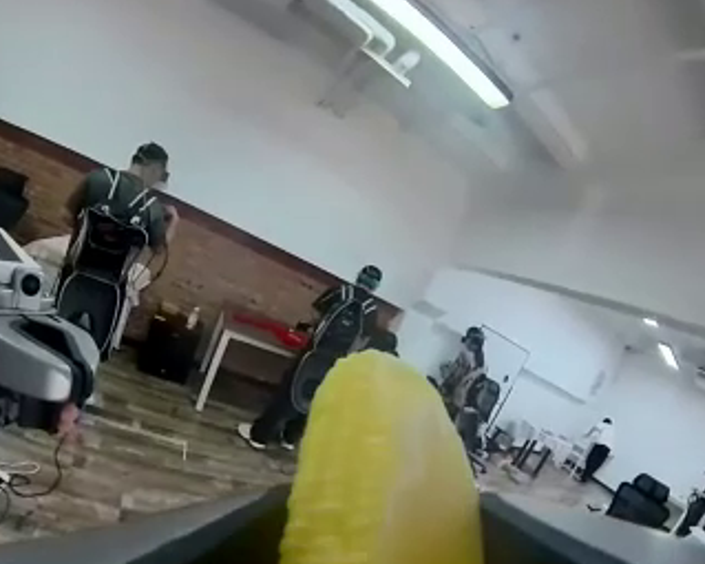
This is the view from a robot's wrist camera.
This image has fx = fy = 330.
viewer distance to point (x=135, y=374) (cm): 239
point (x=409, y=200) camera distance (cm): 338
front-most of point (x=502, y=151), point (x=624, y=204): point (x=624, y=204)
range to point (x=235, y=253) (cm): 299
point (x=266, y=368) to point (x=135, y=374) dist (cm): 124
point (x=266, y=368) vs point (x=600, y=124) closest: point (x=600, y=124)
